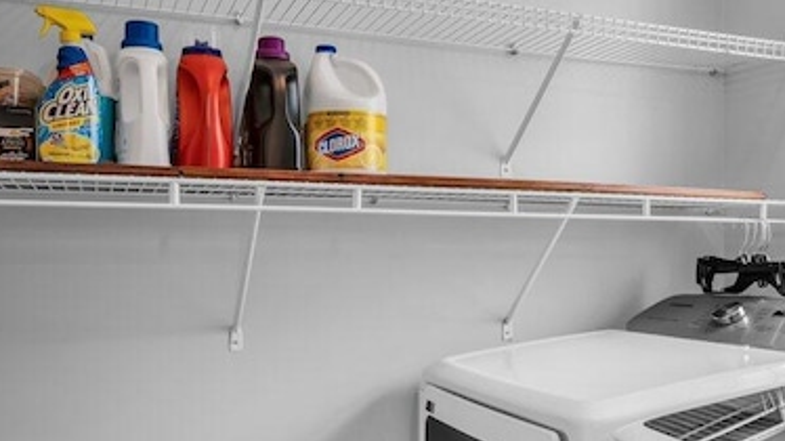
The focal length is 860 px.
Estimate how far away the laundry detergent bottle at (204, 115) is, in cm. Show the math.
Opposite edges: (203, 43), (203, 171)
Physical size ~ 23.9 cm
Size in the image = 171 - 43 = 128 px
Distance from the camera = focal length * physical size / size in the image = 860 * 23.9 / 128 = 160.6 cm
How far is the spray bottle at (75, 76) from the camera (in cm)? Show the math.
Opposite edges: (75, 9), (76, 166)
Physical size ~ 28.0 cm
Size in the image = sqrt((76 - 75)**2 + (166 - 9)**2) = 157 px
Distance from the camera = focal length * physical size / size in the image = 860 * 28.0 / 157 = 153.4 cm
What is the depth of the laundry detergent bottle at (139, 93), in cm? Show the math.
Opposite edges: (145, 19), (143, 167)
Physical size ~ 26.5 cm
Size in the image = sqrt((145 - 143)**2 + (167 - 19)**2) = 148 px
Distance from the camera = focal length * physical size / size in the image = 860 * 26.5 / 148 = 154.0 cm
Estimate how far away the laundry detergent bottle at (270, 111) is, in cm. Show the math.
Opposite edges: (270, 35), (270, 171)
Physical size ~ 26.8 cm
Size in the image = 171 - 35 = 136 px
Distance from the camera = focal length * physical size / size in the image = 860 * 26.8 / 136 = 169.5 cm
